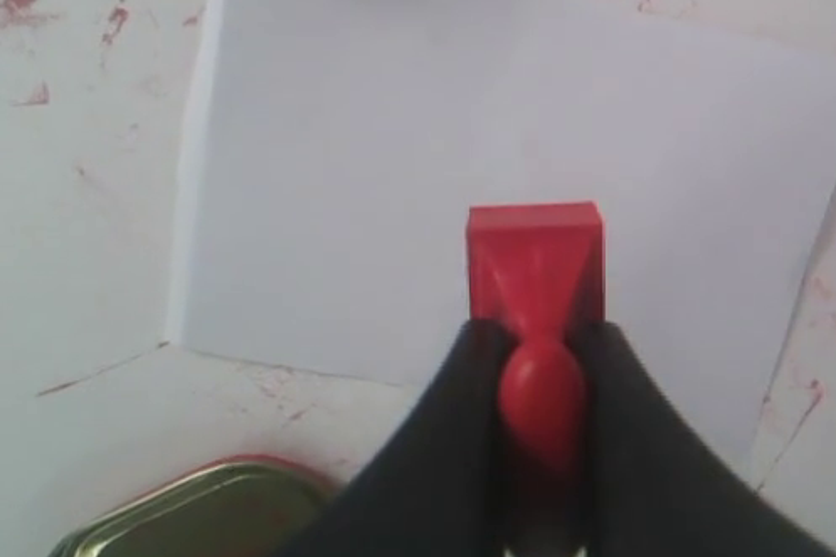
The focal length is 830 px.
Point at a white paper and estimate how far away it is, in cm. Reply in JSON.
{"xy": [382, 91], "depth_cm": 19.5}
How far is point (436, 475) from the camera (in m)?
0.08
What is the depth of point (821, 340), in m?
0.21
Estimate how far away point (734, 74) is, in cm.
19.5
